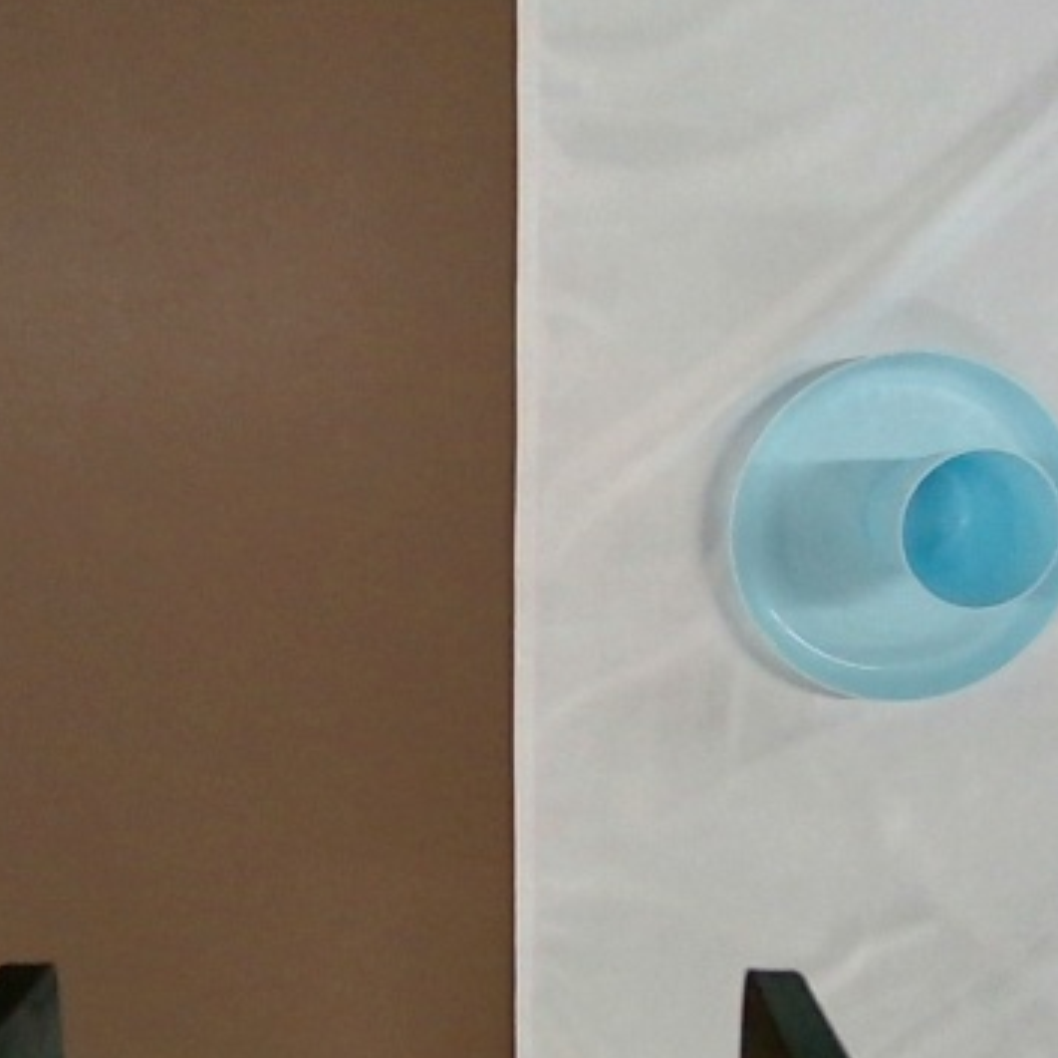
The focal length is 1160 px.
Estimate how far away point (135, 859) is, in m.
0.667
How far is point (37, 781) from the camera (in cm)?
66.0
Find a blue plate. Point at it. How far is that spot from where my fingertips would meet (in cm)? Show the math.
Where the fingertips would meet: pixel (399, 1036), depth: about 16.4 cm
Blue plate: pixel (898, 644), depth: about 62.7 cm
Forward = object depth - fingertip depth = 62.7 - 16.4 = 46.3 cm
Right of the fingertips: about 24.1 cm
Down from the fingertips: about -3.8 cm
Straight-line distance = sqrt(forward^2 + right^2 + down^2) = sqrt(46.3^2 + 24.1^2 + (-3.8)^2) = 52.3 cm
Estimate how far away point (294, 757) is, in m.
0.653
